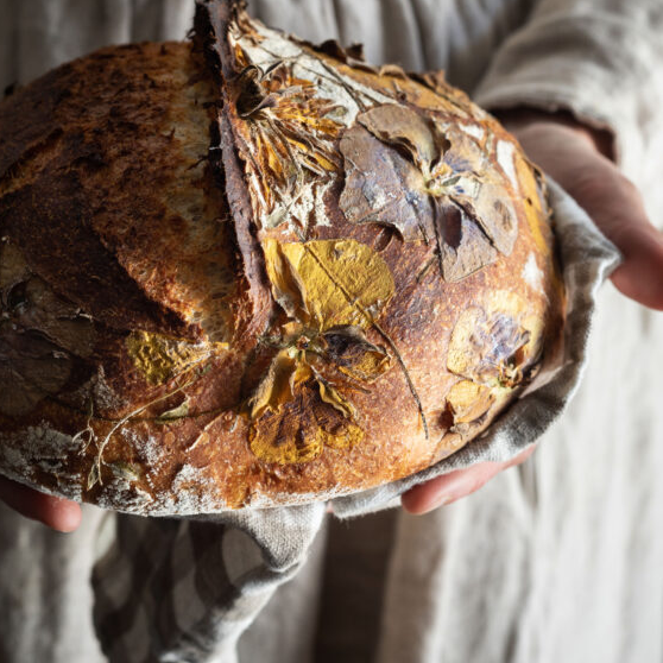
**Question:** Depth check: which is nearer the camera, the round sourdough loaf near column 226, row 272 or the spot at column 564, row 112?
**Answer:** the round sourdough loaf near column 226, row 272

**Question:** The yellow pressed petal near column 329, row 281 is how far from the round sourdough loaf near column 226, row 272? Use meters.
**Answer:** ~0.035 metres

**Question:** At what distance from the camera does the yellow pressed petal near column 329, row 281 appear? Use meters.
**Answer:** ~0.439 metres

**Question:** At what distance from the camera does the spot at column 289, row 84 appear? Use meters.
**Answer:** ~0.465 metres

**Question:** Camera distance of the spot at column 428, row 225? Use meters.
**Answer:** ~0.453 metres

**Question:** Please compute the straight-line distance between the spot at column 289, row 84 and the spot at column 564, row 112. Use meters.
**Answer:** ~0.178 metres

